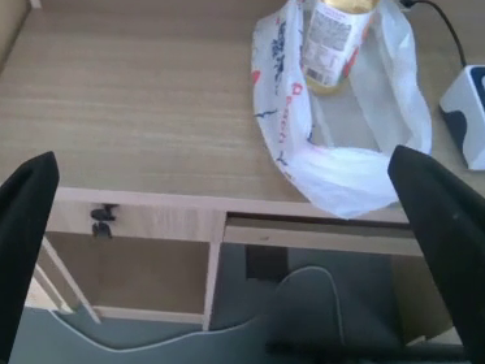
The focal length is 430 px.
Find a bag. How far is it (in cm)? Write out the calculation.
Position in the image: (333, 135)
Opposite edges: (254, 115), (417, 81)
Size in the image = sqrt((417 - 254)**2 + (115 - 81)**2) = 167 px
Real size ~ 19.7 cm
Distance from the camera = focal length * real size / size in the image = 430 * 19.7 / 167 = 50.7 cm
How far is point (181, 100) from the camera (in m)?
0.566
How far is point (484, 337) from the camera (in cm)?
8.9
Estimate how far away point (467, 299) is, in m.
0.094
